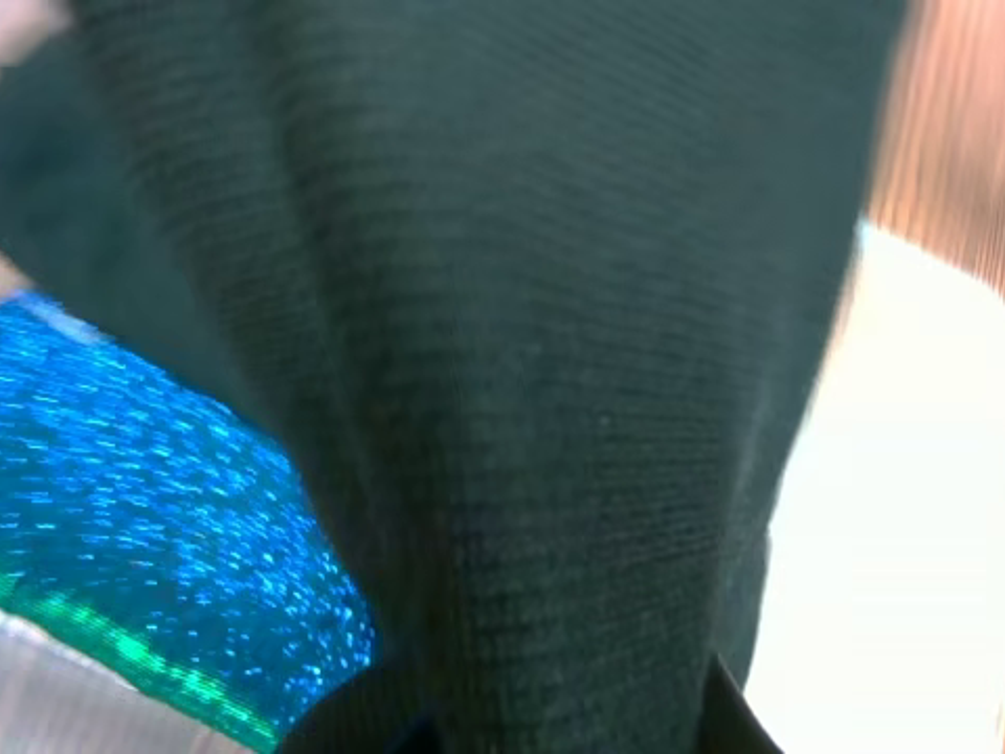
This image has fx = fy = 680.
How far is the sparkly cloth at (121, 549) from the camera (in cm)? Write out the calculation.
Physical span: about 9.3 cm
Edges: (66, 641), (211, 401)
Span in the image = sqrt((211 - 66)^2 + (641 - 401)^2) = 280 px
Distance from the camera = focal length * physical span / span in the image = 680 * 9.3 / 280 = 22.6 cm
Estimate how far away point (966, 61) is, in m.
0.421
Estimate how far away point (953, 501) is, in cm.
35.2
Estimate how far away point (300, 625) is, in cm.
24.3
